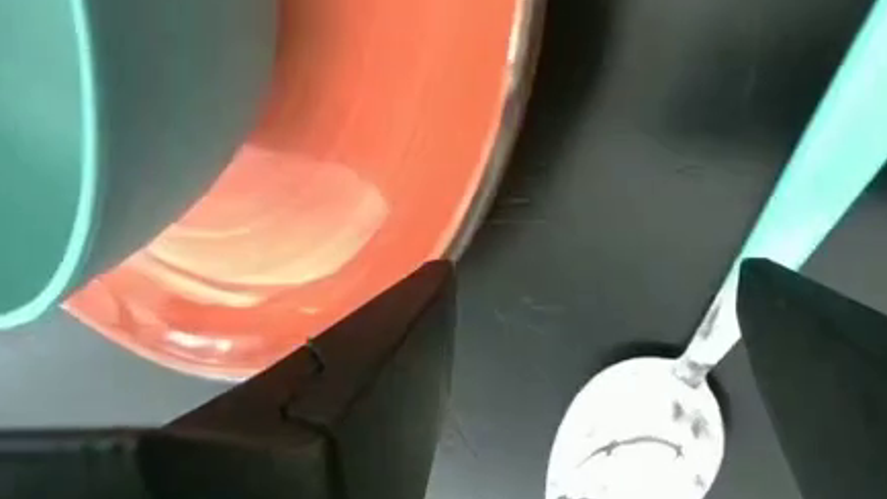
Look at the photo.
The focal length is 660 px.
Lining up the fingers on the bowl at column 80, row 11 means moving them 3 inches to the left and 2 inches up.
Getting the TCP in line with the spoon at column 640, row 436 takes 1 inch to the right and 3 inches down.
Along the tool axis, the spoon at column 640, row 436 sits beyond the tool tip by 2 inches.
